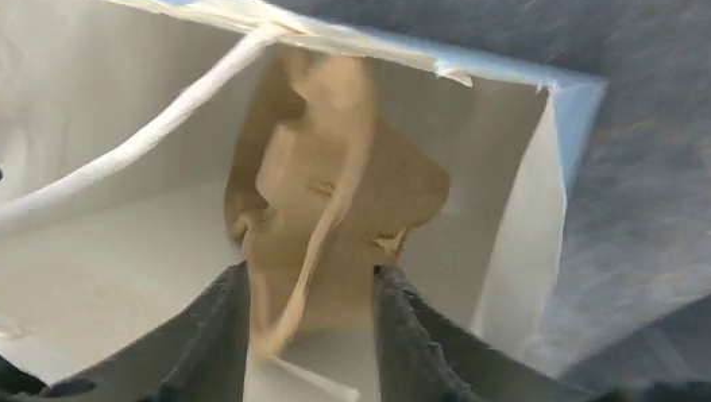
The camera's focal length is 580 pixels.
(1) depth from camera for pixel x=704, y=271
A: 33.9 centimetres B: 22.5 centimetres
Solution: A: 33.9 centimetres
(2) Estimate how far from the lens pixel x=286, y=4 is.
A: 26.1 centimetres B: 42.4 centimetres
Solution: B: 42.4 centimetres
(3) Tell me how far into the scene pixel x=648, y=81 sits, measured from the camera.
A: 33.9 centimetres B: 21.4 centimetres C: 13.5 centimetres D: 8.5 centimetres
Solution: A: 33.9 centimetres
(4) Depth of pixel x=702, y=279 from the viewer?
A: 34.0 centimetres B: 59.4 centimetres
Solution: A: 34.0 centimetres
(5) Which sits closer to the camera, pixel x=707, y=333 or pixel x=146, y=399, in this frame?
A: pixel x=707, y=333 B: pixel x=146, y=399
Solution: B: pixel x=146, y=399
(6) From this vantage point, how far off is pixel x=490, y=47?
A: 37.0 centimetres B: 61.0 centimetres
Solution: A: 37.0 centimetres
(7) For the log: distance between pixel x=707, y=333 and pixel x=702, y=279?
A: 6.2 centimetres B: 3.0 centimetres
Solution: B: 3.0 centimetres
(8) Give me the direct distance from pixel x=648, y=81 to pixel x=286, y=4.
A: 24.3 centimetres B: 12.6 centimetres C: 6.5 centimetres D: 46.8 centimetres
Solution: A: 24.3 centimetres
